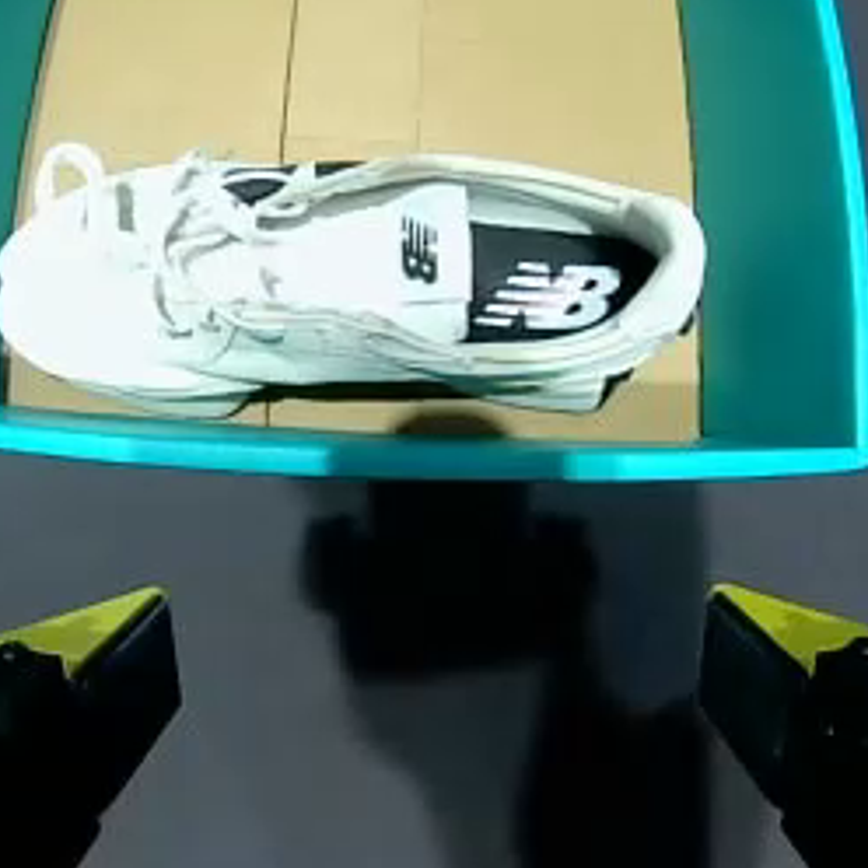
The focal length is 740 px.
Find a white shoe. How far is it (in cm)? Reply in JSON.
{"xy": [337, 285], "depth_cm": 24.7}
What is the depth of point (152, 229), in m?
0.26
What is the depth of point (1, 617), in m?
0.32
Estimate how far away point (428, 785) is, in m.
0.33
